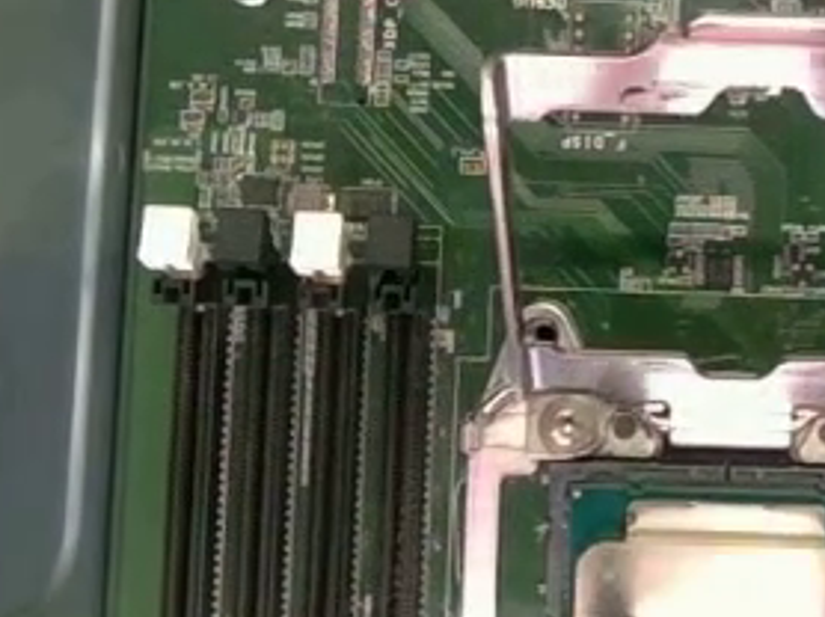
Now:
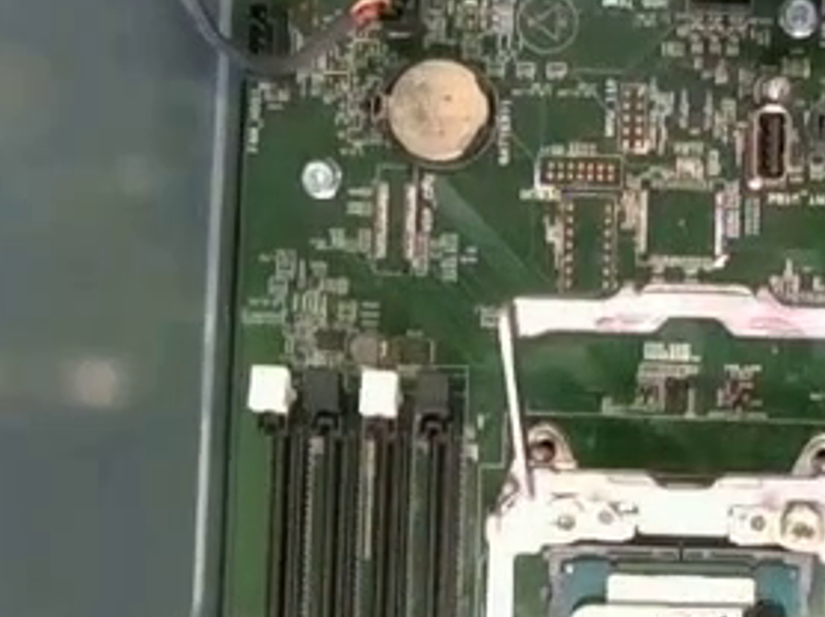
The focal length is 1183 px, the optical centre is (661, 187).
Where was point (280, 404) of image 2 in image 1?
[183, 259]
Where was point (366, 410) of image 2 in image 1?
[301, 268]
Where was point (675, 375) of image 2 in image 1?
[716, 237]
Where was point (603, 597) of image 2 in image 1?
[622, 534]
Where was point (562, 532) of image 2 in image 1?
[566, 444]
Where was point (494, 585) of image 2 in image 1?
[473, 518]
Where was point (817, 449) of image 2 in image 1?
out of view
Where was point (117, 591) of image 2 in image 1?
out of view
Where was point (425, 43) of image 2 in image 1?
out of view
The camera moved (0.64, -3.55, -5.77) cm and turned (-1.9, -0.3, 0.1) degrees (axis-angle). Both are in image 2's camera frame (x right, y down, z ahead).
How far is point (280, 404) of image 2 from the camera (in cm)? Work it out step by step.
In image 1: (183, 259)
Lens distortion: small
Corrected for the turn = (183, 259) rotated by (1.9, 0.3, -0.1) degrees = (191, 220)
Disparity in y = 220 − 404 = -184 px
Pixels from centre = 220 − 187 = 33 px
Depth = (focal length × move down − pixels from centre × move ahead) ÷ disparity = (1183 × (-3.55) − 33 × (-5.77)) ÷ (-184) = (-4199.65 − (-190.41)) ÷ (-184) = -4009.24 ÷ (-184) = 21.8 cm
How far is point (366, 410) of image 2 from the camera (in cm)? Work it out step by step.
In image 1: (301, 268)
Lens distortion: small
Corrected for the turn = (301, 268) rotated by (1.9, 0.3, -0.1) degrees = (308, 229)
Disparity in y = 229 − 410 = -181 px
Pixels from centre = 229 − 187 = 42 px
Depth = (focal length × move down − pixels from centre × move ahead) ÷ disparity = (1183 × (-3.55) − 42 × (-5.77)) ÷ (-181) = (-4199.65 − (-242.34)) ÷ (-181) = -3957.31 ÷ (-181) = 21.9 cm
